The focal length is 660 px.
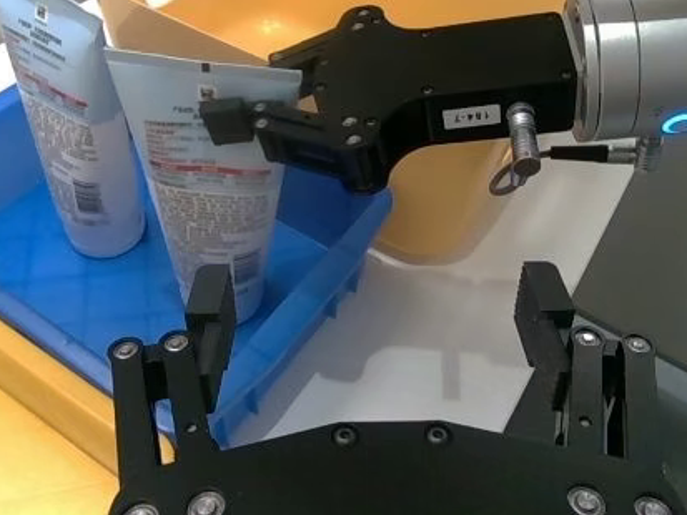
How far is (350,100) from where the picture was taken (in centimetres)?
23.0

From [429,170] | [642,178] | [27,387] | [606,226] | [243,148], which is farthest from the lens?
[642,178]

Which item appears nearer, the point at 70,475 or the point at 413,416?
the point at 70,475

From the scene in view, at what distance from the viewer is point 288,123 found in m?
0.234

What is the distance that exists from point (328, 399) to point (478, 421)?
8.7 cm

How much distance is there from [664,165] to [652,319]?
375mm

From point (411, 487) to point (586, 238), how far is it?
402 mm

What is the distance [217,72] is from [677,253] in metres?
1.070

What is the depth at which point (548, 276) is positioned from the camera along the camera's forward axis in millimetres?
172

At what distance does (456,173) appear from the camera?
0.365 meters

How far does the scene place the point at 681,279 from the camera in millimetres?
1145

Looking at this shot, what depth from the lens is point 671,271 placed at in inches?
45.01

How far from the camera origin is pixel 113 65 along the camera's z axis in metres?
0.241

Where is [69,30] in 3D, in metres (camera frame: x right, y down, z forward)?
(-0.120, -0.100, 0.281)

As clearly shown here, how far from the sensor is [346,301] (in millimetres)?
426

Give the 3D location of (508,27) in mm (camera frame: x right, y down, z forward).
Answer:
(62, -86, 238)

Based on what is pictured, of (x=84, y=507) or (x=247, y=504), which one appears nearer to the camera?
(x=247, y=504)

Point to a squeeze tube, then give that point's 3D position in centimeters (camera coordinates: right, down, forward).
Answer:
(208,170), at (-5.7, -3.7, 27.8)
